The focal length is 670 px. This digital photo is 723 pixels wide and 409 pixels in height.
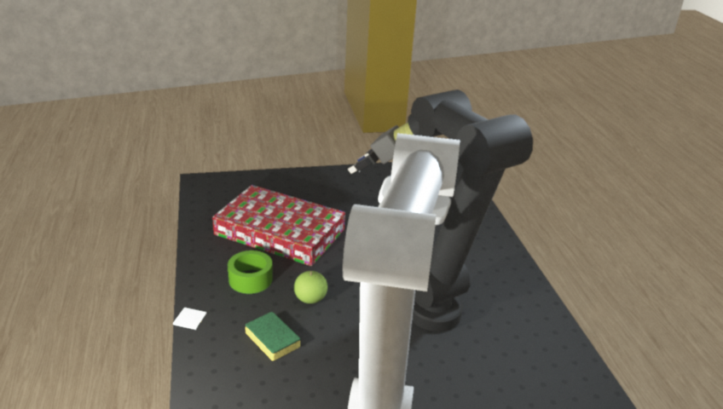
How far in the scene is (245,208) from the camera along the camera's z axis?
5.793ft

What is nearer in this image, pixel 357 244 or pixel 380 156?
pixel 357 244

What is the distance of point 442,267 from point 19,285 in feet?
6.417

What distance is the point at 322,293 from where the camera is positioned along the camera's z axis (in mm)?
1515

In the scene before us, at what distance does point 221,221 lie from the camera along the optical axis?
67.69 inches

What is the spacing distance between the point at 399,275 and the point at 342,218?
1.011 metres

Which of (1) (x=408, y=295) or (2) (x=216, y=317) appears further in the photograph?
(2) (x=216, y=317)

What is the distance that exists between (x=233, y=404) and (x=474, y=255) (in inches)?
29.32

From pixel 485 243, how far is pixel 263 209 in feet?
1.957

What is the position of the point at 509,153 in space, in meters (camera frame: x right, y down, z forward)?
(0.259, -0.089, 1.172)

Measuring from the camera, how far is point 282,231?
168.4 centimetres

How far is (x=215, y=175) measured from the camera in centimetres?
201.1

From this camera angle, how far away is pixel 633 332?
2563 millimetres

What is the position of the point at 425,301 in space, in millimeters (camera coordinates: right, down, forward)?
(138, 210, 1452)

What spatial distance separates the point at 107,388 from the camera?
86.90 inches

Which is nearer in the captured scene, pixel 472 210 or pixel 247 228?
pixel 472 210

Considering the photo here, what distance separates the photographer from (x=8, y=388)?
2.187m
